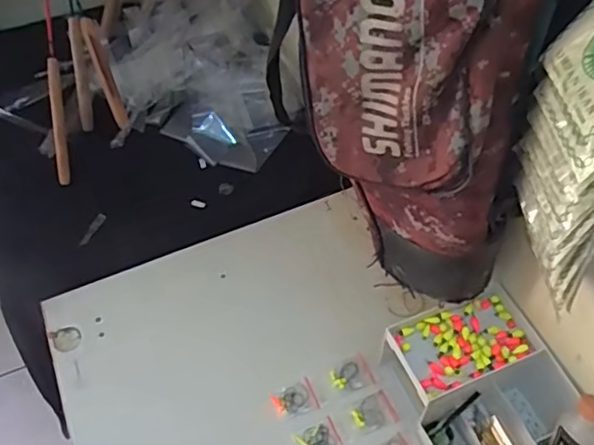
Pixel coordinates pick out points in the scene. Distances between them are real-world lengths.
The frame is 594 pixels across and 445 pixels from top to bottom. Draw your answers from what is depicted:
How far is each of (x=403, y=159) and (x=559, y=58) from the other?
14.4cm

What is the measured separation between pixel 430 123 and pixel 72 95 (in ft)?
2.117

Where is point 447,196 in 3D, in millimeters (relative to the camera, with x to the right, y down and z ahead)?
(132, -23, 527)

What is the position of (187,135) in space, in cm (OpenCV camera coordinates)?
(-16.5, -13.0, 89.2)

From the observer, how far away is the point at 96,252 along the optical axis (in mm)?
804

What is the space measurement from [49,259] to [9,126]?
24.8 cm

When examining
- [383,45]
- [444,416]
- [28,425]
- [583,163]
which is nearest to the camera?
[583,163]

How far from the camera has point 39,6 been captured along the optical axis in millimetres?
1029

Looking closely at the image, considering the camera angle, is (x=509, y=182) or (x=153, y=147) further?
(x=153, y=147)

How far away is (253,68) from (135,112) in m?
0.202

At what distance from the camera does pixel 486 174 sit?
0.503 metres

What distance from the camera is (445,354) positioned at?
0.633 meters

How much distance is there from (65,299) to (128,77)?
38.8 cm

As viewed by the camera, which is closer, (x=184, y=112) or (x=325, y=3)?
(x=325, y=3)

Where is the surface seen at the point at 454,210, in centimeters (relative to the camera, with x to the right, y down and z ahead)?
(14.0, -1.0, 53.2)

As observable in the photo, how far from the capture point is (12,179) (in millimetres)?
871

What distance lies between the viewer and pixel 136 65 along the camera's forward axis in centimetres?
98.2

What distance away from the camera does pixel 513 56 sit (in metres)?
0.422

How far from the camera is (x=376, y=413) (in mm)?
679

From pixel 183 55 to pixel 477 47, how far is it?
64.5 cm

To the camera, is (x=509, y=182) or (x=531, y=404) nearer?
(x=509, y=182)

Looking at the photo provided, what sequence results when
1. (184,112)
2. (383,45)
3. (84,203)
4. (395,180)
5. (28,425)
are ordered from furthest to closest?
(28,425), (184,112), (84,203), (395,180), (383,45)

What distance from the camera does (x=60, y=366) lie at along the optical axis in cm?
73.0
